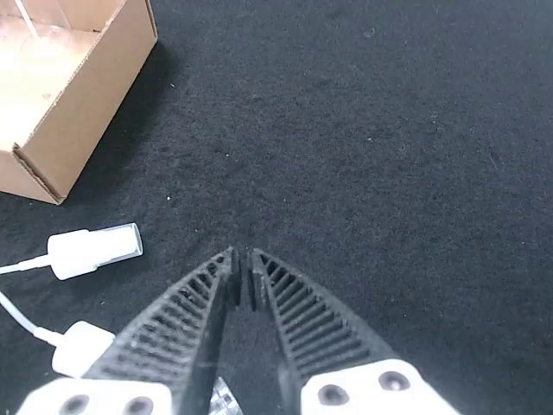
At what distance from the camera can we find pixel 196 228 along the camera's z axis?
22.5 cm

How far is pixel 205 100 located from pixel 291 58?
0.245 feet

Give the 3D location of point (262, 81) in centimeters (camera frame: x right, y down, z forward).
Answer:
(-0.6, -8.8, 28.1)

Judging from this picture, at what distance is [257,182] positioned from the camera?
240 mm

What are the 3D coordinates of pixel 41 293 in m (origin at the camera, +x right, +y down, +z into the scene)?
(-0.122, 0.047, 0.209)

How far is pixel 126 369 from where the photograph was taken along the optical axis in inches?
3.37

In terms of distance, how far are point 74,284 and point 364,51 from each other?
25.3 centimetres

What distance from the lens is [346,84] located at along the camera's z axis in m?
0.280

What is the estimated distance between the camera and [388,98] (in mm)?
274

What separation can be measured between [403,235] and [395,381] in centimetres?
15.4

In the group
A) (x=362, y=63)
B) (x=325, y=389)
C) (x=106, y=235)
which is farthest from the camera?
(x=362, y=63)

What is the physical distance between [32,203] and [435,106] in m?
0.268

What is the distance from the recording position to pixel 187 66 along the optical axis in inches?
11.34

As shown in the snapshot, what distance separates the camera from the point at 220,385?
191 mm

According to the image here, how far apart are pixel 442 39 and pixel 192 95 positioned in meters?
0.199

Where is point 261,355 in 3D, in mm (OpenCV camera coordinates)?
(-4, 76, 195)

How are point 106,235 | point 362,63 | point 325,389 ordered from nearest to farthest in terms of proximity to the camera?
point 325,389 → point 106,235 → point 362,63

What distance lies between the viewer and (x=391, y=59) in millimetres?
294

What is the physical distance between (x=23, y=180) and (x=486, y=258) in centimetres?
26.0

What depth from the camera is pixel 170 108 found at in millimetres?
269

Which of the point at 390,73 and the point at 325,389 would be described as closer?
the point at 325,389

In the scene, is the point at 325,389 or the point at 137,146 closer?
the point at 325,389
